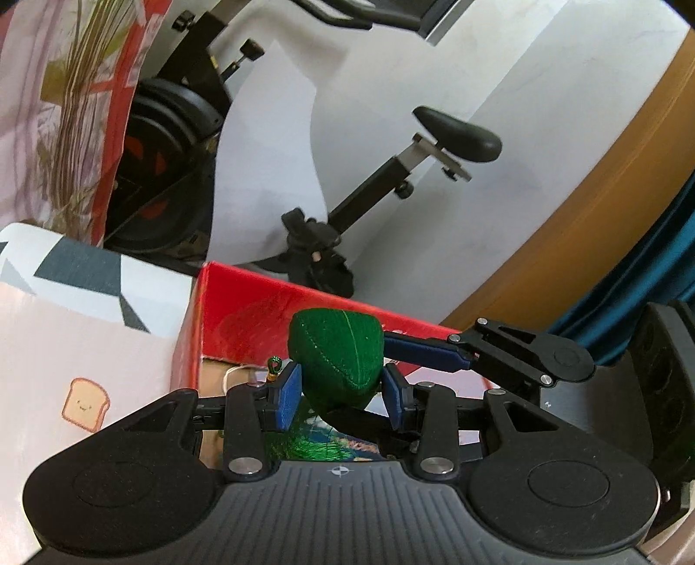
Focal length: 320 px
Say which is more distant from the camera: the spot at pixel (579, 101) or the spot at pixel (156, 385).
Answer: The spot at pixel (579, 101) is further.
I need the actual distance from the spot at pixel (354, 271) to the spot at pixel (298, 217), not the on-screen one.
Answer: About 71.2 centimetres.
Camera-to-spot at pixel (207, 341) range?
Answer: Roughly 27.3 centimetres from the viewpoint.
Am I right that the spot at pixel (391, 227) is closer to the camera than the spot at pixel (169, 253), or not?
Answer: no
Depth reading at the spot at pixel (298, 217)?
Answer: About 65.8 centimetres.
